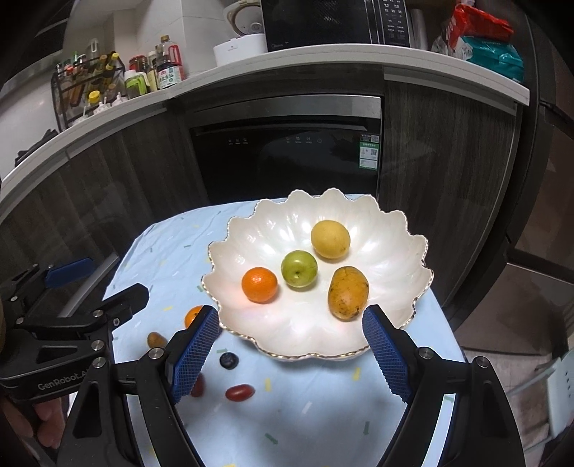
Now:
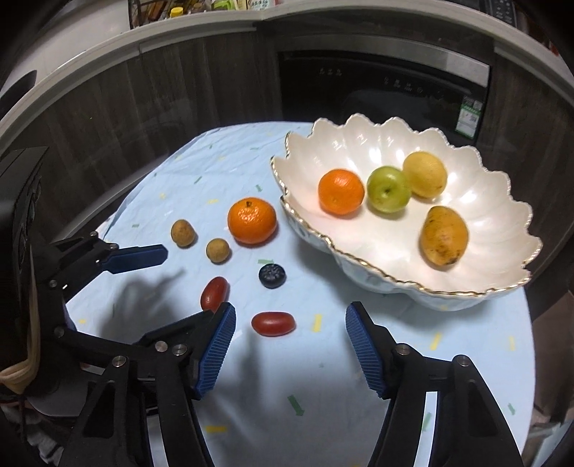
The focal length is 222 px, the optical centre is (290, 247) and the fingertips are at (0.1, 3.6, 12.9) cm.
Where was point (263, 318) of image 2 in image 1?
[232, 391]
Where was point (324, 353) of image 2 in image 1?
[278, 402]
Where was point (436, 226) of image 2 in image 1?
[335, 293]
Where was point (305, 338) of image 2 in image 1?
[263, 396]
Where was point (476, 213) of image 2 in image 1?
[380, 256]
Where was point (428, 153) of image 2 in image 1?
[329, 220]
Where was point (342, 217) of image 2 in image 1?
[266, 302]
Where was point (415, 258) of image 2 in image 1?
[328, 318]
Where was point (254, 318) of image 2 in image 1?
[226, 392]
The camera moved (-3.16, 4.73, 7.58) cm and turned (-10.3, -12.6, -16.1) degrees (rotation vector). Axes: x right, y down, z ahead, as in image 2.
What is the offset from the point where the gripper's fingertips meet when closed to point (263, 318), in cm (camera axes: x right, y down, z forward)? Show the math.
In image 1: (232, 391)
Lens distortion: too large to triangulate
Depth by eye ≈ 15.0 cm
Right of the camera ≈ -1.9 cm
Down from the camera ≈ 5.0 cm
From the fingertips = (right, down, depth) − fingertips = (-1.9, 5.0, 15.0) − (0.1, 3.6, 12.9) = (-2.0, 1.4, 2.1) cm
Between the fingers? no
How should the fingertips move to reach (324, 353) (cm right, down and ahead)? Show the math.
In image 1: (278, 402)
Lens distortion: too large to triangulate
Depth by eye ≈ 14.1 cm
Right of the camera ≈ 2.3 cm
Down from the camera ≈ 7.4 cm
From the fingertips = (right, down, depth) − fingertips = (2.3, 7.4, 14.1) − (0.1, 3.6, 12.9) = (2.2, 3.8, 1.2) cm
Between the fingers? no
